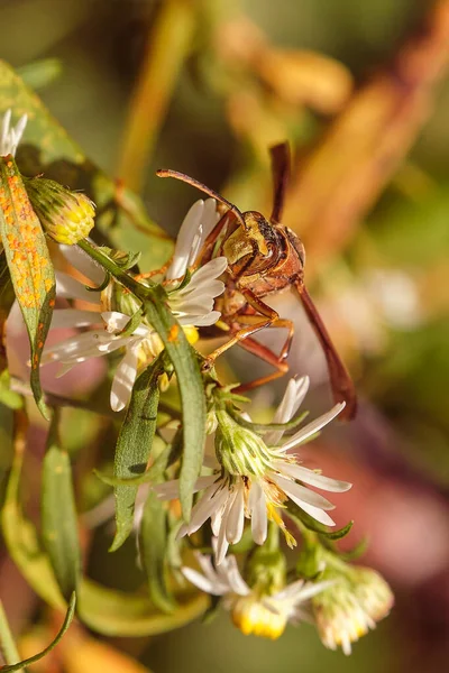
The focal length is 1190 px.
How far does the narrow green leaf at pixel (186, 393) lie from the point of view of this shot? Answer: approx. 0.067 meters
